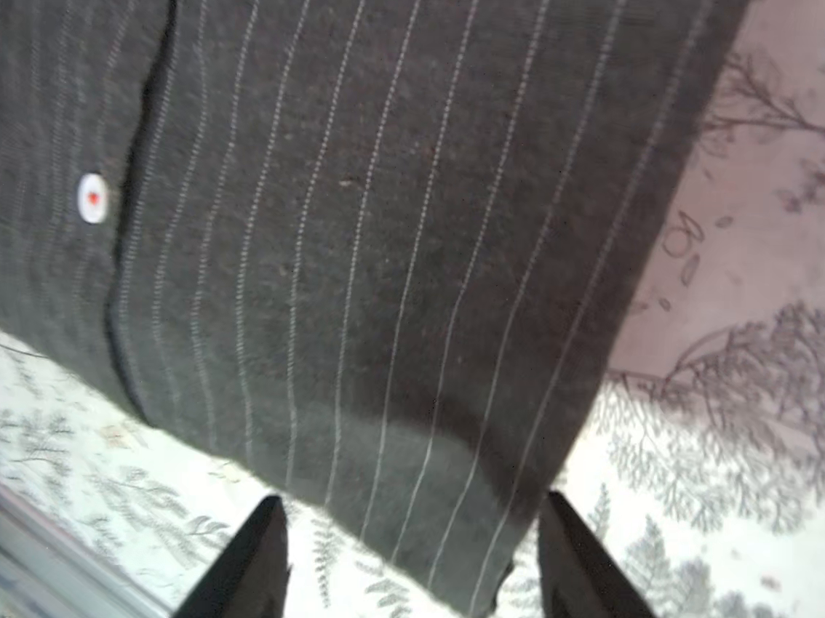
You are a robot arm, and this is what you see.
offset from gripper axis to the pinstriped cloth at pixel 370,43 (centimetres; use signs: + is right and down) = (-0.7, -7.7)
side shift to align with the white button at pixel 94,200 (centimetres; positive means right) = -8.9
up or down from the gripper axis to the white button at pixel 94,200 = up
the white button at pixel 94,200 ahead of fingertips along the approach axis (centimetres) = 7.0
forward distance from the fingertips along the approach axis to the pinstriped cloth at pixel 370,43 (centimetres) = 4.7
